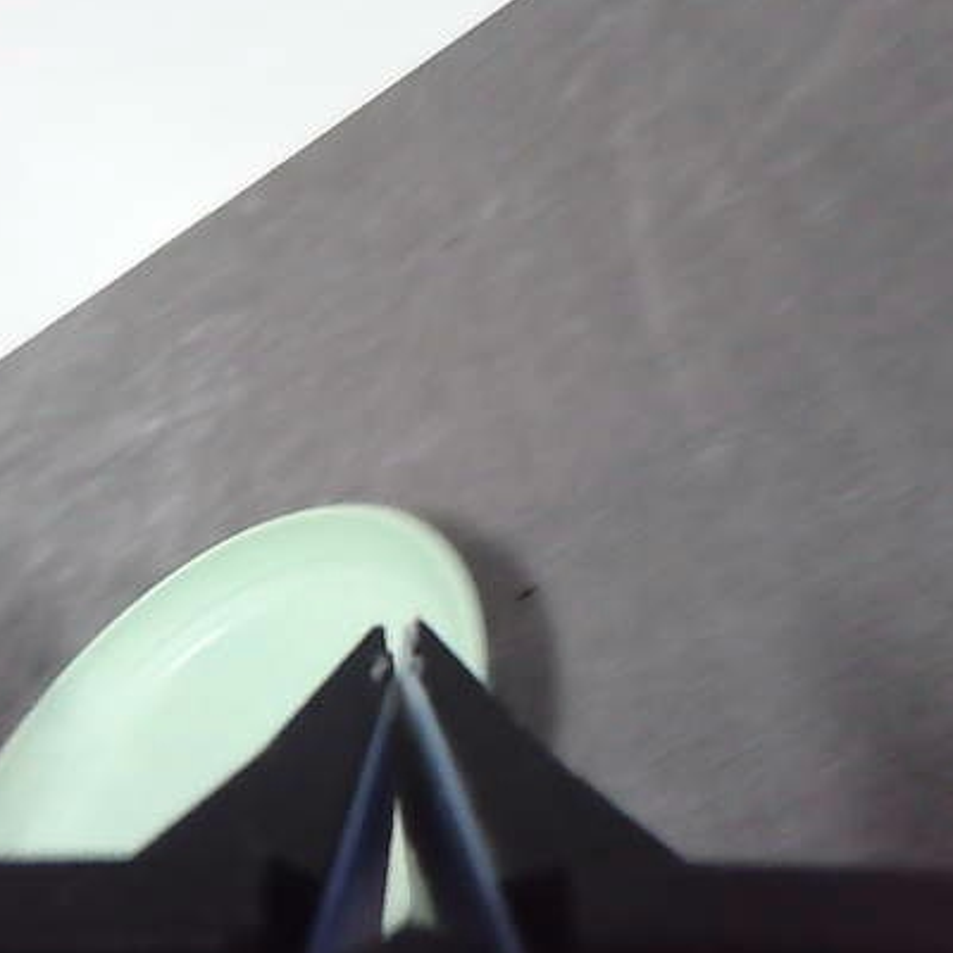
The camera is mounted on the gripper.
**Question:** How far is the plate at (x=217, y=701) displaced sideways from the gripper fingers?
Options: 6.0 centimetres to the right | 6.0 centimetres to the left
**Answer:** 6.0 centimetres to the left

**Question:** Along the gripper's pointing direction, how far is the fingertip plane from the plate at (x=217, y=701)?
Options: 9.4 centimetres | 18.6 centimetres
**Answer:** 18.6 centimetres

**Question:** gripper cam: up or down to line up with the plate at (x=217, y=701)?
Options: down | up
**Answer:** down

